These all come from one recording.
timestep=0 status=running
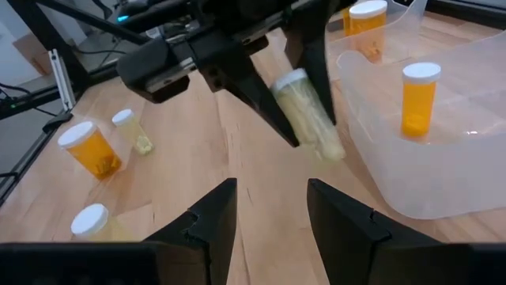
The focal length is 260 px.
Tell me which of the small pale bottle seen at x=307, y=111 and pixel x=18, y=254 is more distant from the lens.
The small pale bottle seen at x=307, y=111.
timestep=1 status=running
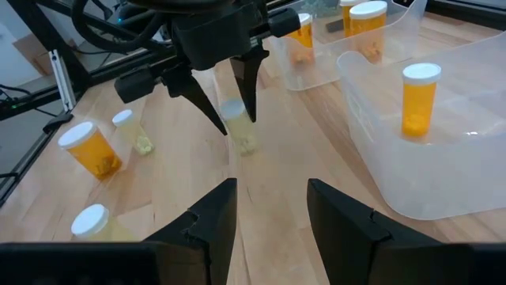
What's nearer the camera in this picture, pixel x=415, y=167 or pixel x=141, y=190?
Pixel x=415, y=167.
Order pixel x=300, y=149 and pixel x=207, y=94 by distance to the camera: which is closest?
Pixel x=300, y=149.
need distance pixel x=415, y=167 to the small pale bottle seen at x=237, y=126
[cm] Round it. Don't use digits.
Sixteen centimetres.
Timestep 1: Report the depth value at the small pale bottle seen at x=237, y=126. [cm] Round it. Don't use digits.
Twenty-seven centimetres.
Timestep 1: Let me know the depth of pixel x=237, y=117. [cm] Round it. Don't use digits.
Twenty-six centimetres.
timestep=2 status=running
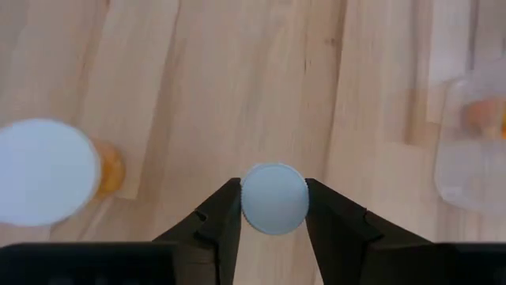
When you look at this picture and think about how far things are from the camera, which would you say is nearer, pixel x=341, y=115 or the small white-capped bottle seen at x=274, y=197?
The small white-capped bottle seen at x=274, y=197.
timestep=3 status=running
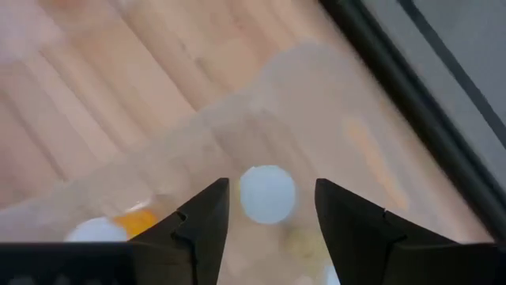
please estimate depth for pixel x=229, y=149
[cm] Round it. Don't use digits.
Eighteen centimetres.
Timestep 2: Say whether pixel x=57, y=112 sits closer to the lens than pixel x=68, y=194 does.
No.
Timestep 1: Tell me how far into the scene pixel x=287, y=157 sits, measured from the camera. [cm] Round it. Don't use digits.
Twenty-seven centimetres.
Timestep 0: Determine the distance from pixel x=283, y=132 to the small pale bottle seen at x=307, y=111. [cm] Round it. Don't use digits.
Two centimetres.
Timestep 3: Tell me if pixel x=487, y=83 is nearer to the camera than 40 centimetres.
Yes.
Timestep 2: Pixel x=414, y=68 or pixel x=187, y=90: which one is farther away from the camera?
Pixel x=414, y=68.
